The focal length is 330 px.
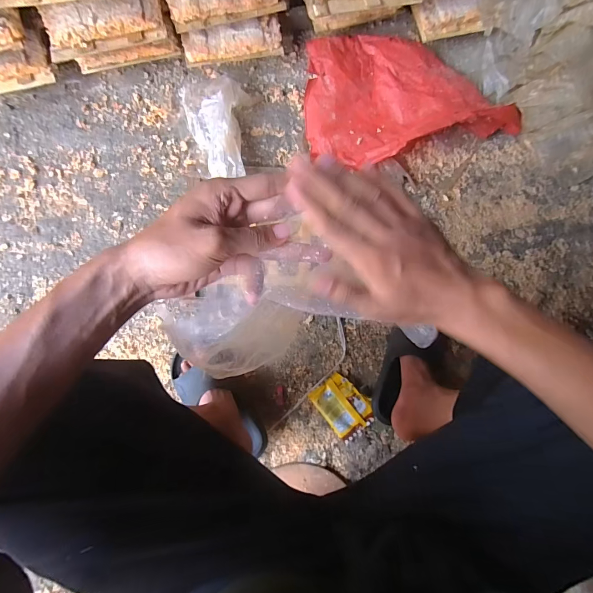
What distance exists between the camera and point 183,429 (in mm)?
419

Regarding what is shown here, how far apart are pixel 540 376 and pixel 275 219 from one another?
0.242 m

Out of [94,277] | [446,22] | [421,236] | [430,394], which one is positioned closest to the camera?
[94,277]

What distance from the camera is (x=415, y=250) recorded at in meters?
0.271

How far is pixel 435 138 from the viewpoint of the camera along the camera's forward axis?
0.815 meters

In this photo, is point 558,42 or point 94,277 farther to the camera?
point 558,42

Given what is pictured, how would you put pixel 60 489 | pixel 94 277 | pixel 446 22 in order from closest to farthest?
1. pixel 94 277
2. pixel 60 489
3. pixel 446 22

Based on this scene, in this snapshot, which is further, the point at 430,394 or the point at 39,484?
the point at 430,394

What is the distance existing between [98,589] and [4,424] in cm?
20.4

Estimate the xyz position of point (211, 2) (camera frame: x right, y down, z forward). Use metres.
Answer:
(-0.162, -0.561, 0.633)

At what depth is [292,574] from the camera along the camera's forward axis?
313 millimetres

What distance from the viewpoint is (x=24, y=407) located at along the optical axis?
237 mm

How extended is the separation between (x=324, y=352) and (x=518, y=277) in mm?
509

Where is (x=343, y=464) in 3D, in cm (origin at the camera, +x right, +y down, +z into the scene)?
(10.7, 38.7, 76.2)

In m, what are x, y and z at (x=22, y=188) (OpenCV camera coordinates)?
(-0.626, -0.247, 0.757)

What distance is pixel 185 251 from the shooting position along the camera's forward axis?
23.9 centimetres

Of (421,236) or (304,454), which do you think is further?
(304,454)

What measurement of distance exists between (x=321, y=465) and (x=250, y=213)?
2.183 feet

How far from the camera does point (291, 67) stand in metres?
0.810

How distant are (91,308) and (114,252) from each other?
0.149 feet

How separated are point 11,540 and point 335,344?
59.9 centimetres

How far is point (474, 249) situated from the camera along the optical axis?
31.29 inches

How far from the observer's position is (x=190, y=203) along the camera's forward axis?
24.7 centimetres
